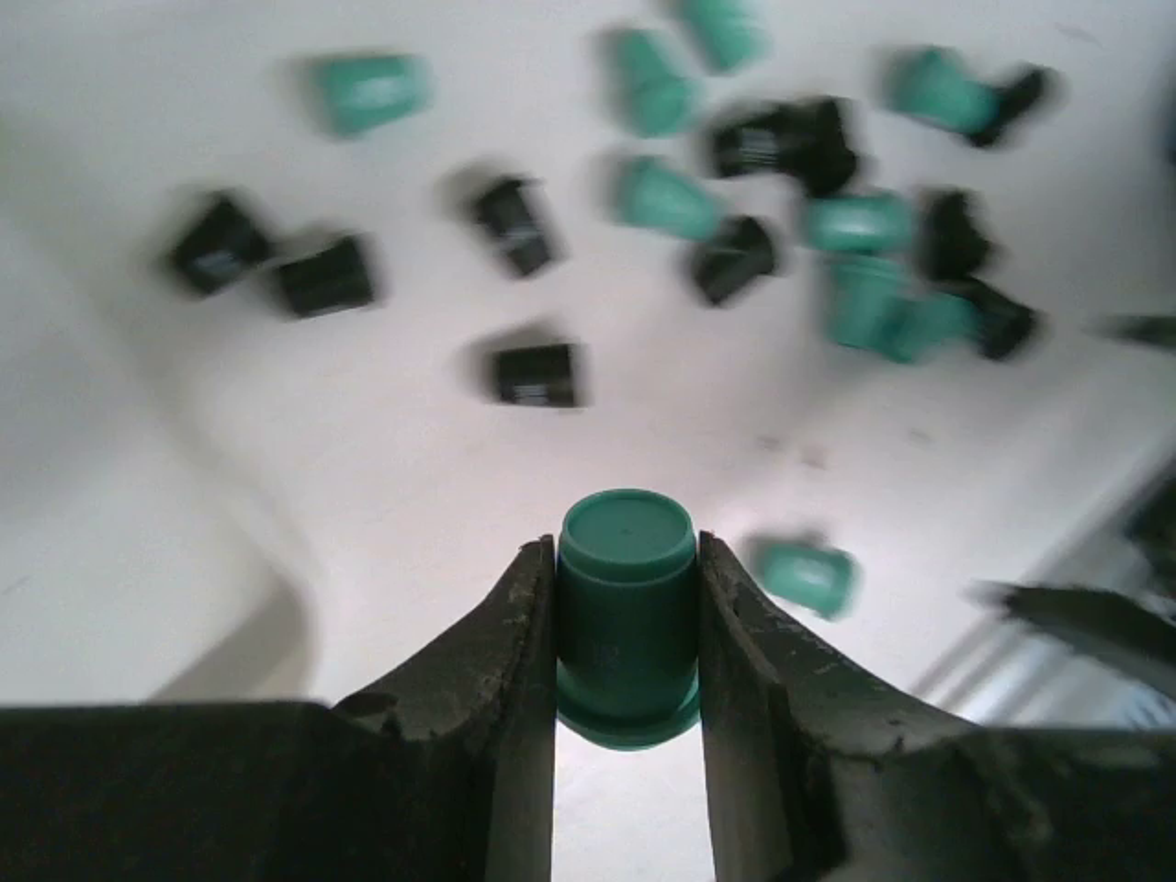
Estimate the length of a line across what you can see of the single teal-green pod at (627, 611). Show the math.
Real size ≈ 4.8 cm
Edges: (627, 489), (627, 748)
Size in the image = 748 − 489 = 259 px
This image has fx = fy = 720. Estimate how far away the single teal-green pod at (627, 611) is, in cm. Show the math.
Distance = focal length × real size ÷ size in the image = 720 × 4.8 ÷ 259 = 13.3 cm
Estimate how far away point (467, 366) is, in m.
0.347
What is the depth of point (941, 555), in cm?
40.5
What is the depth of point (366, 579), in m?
0.337
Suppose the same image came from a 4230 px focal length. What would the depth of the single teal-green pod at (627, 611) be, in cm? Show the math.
Distance = focal length × real size ÷ size in the image = 4230 × 4.8 ÷ 259 = 78.4 cm
